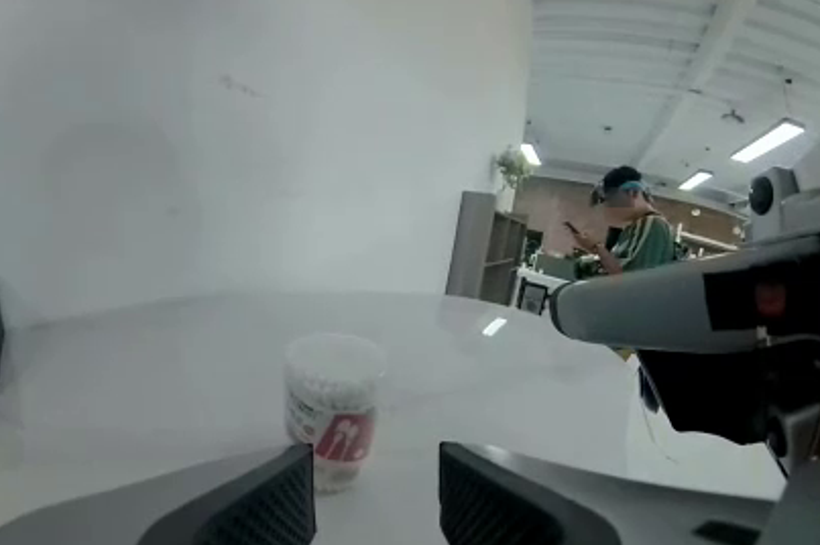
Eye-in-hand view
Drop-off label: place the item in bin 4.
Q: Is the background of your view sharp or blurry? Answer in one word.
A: Blurry
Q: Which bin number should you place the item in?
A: The item should go in bin 4.
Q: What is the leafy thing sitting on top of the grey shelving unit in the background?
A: It is a plant in a white vase.
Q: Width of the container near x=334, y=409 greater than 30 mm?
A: yes
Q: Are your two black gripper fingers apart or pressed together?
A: They are apart, with a gap between them.
